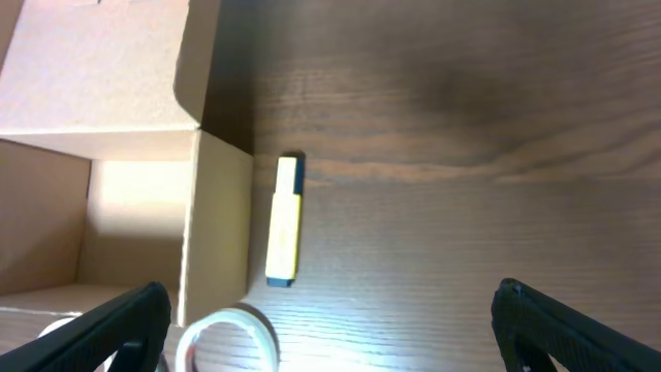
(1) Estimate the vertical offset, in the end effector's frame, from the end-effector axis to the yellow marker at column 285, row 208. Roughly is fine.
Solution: 74 mm down
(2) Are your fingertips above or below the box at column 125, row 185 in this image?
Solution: below
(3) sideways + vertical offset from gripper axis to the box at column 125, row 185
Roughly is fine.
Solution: 212 mm to the left / 74 mm down
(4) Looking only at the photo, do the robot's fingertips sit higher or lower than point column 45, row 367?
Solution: higher
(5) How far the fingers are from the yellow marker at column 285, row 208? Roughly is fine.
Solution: 212 mm
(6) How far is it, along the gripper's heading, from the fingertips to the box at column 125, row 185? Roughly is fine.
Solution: 242 mm
